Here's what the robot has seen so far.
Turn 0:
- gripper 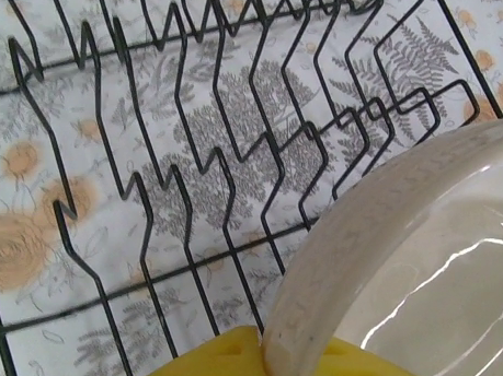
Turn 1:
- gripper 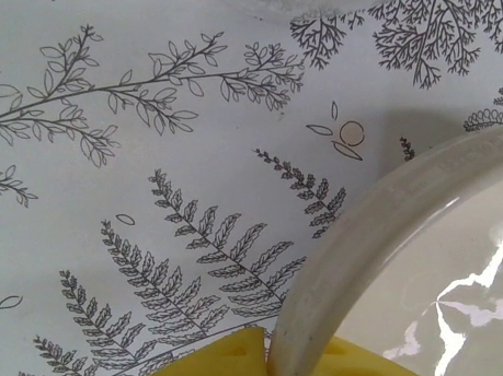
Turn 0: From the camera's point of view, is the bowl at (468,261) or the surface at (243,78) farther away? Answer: The surface at (243,78).
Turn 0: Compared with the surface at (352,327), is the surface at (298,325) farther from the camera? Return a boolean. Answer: False
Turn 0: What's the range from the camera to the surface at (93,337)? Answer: 25.4 cm.
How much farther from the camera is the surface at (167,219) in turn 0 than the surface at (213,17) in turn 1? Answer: 16.7 cm.
